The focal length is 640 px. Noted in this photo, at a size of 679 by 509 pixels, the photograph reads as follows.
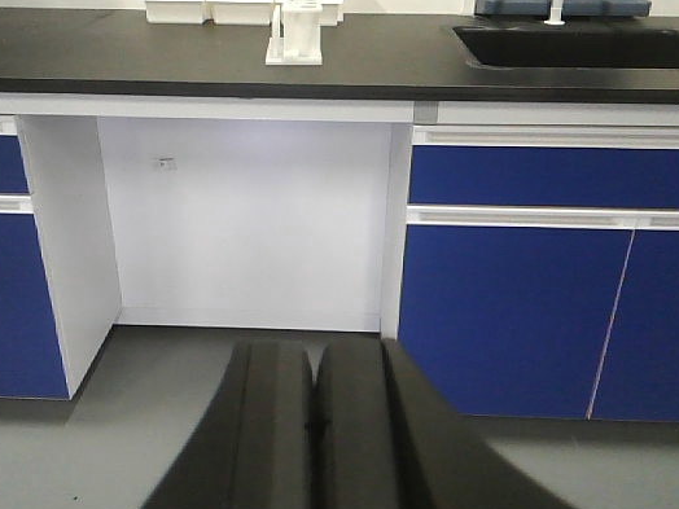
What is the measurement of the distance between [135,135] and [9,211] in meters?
0.383

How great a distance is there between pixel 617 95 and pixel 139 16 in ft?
3.634

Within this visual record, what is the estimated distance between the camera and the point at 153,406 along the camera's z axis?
1397mm

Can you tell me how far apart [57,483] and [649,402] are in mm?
1128

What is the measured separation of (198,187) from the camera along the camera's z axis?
1485 mm

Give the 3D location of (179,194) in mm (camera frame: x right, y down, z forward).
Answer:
(-377, -140, 1496)

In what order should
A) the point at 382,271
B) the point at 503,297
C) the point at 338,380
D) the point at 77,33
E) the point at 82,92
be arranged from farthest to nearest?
the point at 382,271
the point at 77,33
the point at 503,297
the point at 82,92
the point at 338,380

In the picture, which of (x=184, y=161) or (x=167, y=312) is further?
(x=167, y=312)

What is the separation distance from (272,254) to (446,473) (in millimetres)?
1499

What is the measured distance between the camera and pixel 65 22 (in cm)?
143.9

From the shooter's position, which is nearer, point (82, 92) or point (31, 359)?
point (82, 92)

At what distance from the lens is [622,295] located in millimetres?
1182

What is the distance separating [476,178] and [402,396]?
1.021 metres

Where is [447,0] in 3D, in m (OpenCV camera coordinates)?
(0.276, -0.651, 1.629)

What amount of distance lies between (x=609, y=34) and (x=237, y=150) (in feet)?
2.869

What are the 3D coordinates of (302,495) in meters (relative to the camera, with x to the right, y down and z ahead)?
(-0.004, 0.028, 0.077)

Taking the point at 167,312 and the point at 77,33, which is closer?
the point at 77,33

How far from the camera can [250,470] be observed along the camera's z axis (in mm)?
80

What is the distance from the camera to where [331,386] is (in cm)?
9.9

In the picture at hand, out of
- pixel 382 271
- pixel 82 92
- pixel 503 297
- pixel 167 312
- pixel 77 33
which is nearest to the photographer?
pixel 82 92

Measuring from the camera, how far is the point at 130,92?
0.998m

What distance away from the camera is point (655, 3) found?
1.646 metres

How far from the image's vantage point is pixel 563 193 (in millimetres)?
1093
